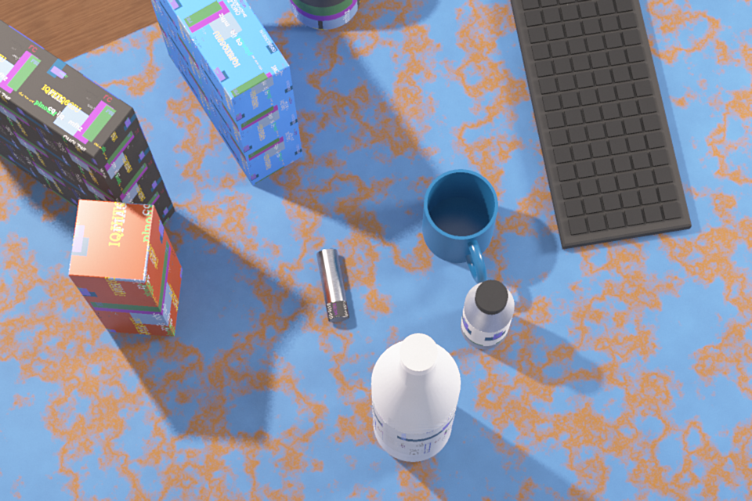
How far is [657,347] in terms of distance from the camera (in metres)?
1.547

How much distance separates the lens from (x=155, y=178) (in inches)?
58.26

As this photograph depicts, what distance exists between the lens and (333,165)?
1.604 meters

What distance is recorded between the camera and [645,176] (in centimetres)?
158.0

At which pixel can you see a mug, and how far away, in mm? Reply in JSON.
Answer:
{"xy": [460, 215], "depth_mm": 1583}

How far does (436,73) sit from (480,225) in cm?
17.1

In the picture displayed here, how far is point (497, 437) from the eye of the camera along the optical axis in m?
1.523

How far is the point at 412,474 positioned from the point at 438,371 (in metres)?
0.239

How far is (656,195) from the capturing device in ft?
5.165

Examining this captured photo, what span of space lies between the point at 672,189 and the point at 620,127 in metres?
0.081

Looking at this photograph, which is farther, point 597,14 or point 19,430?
point 597,14

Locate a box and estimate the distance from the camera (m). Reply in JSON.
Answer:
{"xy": [235, 79], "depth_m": 1.382}

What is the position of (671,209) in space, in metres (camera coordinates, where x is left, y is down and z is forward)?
(-0.293, -0.041, 1.570)

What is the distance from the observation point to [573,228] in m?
1.565

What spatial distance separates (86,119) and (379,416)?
357 millimetres

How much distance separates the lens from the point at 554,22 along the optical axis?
1.630m

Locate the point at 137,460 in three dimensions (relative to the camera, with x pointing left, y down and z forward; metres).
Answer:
(0.229, 0.202, 1.518)

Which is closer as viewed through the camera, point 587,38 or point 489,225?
point 489,225
